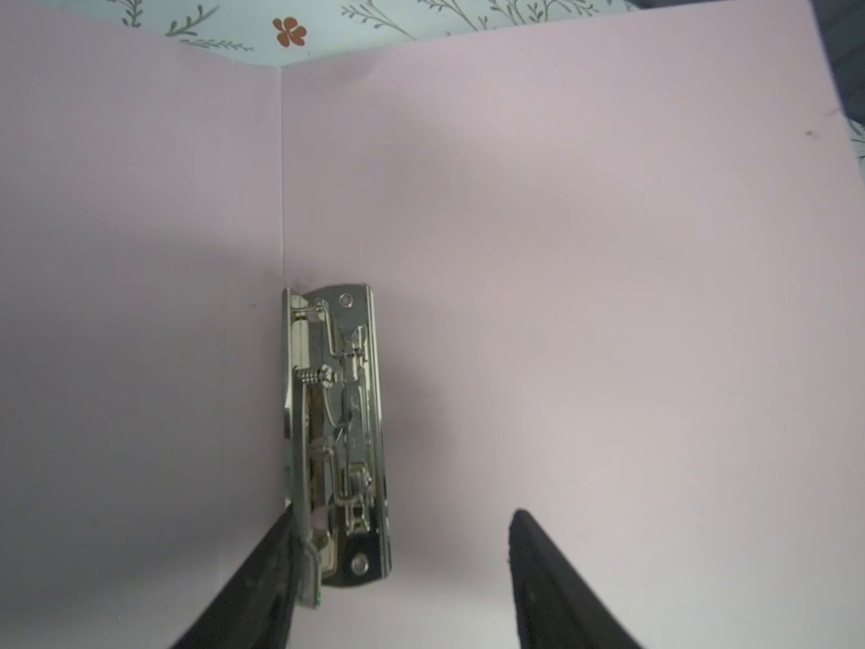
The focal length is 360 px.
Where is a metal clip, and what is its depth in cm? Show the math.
Position in the image: (332, 390)
Edges: (285, 449), (382, 442)
Size in the image = √((382 - 285)² + (449 - 442)²) = 97 px
Real size ≈ 3.4 cm
Distance = focal length · real size / size in the image = 360 · 3.4 / 97 = 12.6 cm
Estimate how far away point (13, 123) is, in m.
0.130
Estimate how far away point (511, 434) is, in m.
0.142
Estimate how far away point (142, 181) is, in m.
0.140
